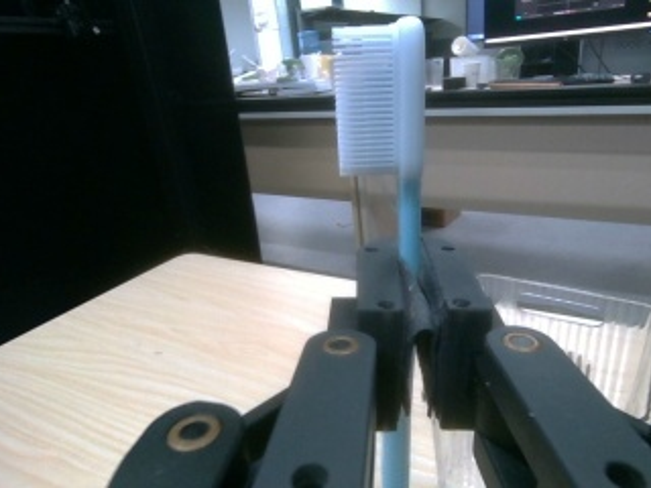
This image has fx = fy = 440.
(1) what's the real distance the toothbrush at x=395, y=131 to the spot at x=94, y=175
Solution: 151 centimeters
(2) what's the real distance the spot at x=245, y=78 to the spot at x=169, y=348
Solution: 198 centimeters
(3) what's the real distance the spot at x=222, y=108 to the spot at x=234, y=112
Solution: 5 centimeters
